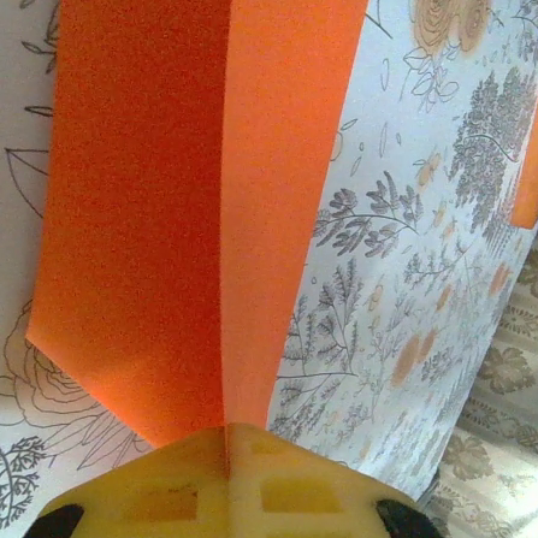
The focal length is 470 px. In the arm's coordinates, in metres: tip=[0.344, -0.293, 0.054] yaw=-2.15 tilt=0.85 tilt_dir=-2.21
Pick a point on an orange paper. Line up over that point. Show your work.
Orange paper: at (199, 96)
Going straight down, the gripper lands at: (193, 424)
Offset right in the picture ≈ 0.009 m
Offset up in the picture ≈ 0.065 m
Picture right, in the arm's axes = (cos(yaw), sin(yaw)) = (cos(-2.15), sin(-2.15)) = (-0.547, -0.837)
Picture up, in the arm's axes = (-sin(yaw), cos(yaw)) = (0.837, -0.547)
Move = offset right · picture right + offset up · picture up = 0.009 · (-0.547, -0.837) + 0.065 · (0.837, -0.547) = (0.049, -0.043) m
New position = tip + move = (0.344, -0.293) + (0.049, -0.043) = (0.393, -0.336) m
Distance to move = √(0.049² + (-0.043)²) = 0.065 m
Lined up before the move (within 0.02 m)? 0.065 ≥ 0.02, so no
